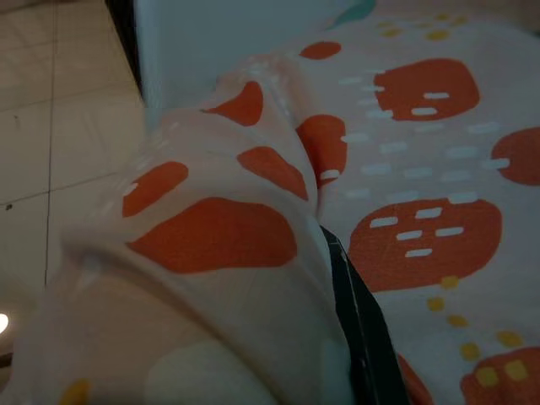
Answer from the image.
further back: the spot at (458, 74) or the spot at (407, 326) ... the spot at (458, 74)
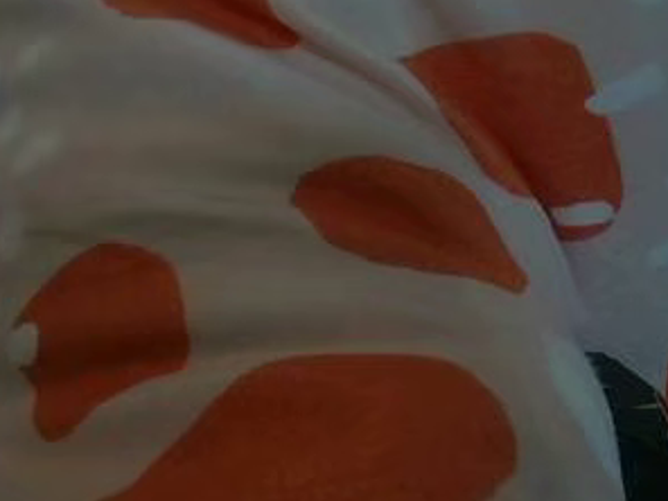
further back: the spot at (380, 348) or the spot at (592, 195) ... the spot at (592, 195)
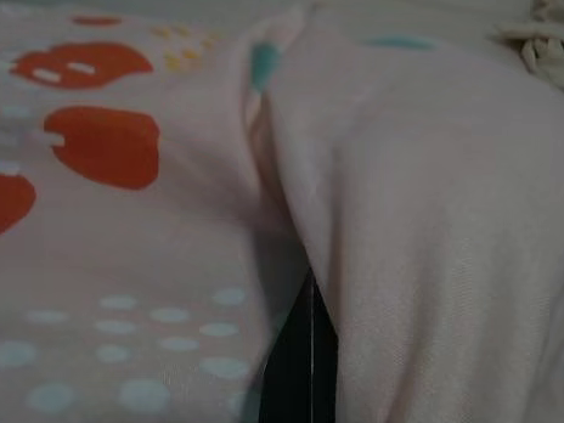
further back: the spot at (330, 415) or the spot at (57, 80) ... the spot at (57, 80)
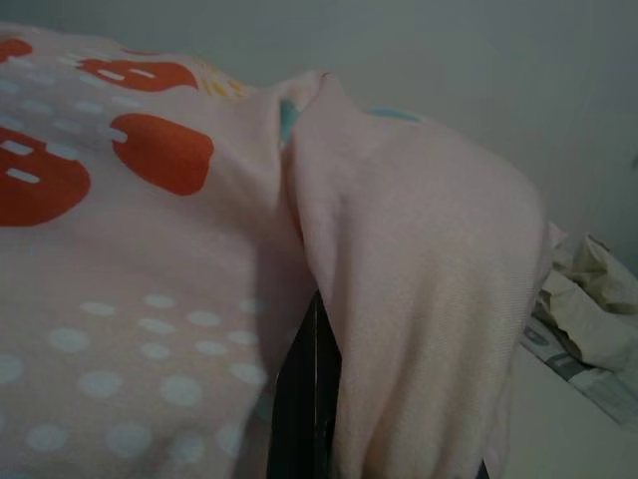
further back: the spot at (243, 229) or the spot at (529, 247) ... the spot at (243, 229)
